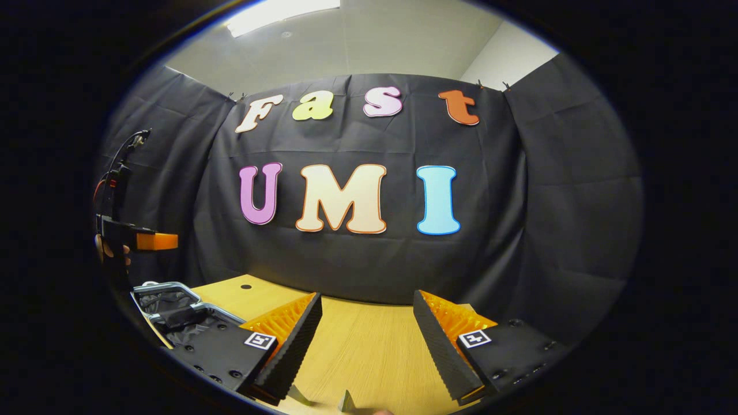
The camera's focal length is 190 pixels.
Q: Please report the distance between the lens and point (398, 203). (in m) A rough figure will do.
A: 0.69 m
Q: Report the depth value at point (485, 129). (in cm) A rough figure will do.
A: 69 cm
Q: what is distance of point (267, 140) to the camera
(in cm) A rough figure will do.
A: 79 cm
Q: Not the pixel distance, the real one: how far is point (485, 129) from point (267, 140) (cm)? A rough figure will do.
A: 112 cm
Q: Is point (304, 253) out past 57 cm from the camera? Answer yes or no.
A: yes
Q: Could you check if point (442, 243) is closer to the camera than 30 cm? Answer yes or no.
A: no
